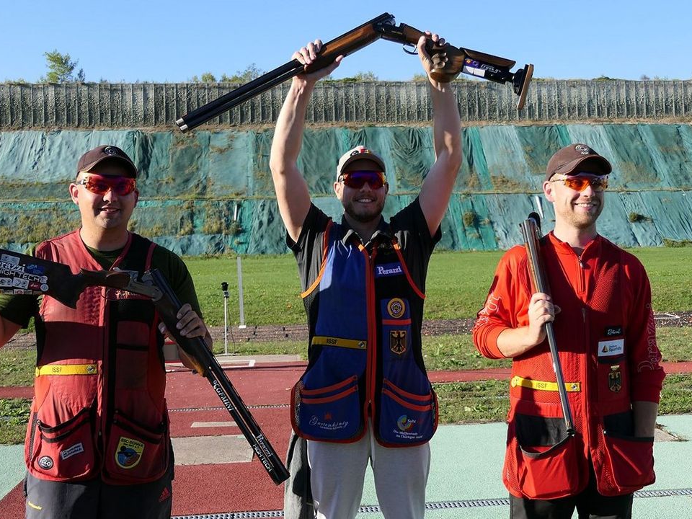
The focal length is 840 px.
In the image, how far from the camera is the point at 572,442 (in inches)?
136

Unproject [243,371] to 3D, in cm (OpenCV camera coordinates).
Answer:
(-140, 153, 1159)

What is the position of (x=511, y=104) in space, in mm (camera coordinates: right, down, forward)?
(9812, -9171, 49808)

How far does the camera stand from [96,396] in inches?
136

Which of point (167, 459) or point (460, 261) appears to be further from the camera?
point (460, 261)

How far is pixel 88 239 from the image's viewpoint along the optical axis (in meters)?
3.67

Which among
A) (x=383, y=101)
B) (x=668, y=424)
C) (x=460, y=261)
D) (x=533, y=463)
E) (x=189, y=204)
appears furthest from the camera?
(x=383, y=101)

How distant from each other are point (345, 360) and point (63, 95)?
4924 cm

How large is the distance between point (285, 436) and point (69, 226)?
33565mm

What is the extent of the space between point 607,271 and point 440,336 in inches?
444

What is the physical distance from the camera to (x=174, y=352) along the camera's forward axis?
11.8 ft

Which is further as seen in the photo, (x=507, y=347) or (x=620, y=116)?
(x=620, y=116)

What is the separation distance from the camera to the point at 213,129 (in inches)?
1882

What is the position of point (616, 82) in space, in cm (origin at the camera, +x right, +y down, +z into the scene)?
(1652, -1080, 5106)

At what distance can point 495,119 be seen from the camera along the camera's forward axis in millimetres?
49962

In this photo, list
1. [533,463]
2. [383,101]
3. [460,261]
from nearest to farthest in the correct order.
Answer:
[533,463] < [460,261] < [383,101]

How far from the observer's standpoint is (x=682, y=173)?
45474mm

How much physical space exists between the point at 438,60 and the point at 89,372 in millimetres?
2159

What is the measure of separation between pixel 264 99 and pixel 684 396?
41932 mm

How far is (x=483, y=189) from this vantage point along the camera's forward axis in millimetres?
43609

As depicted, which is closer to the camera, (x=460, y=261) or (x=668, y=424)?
(x=668, y=424)

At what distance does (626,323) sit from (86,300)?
2283 mm

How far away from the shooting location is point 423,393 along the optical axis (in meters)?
3.70
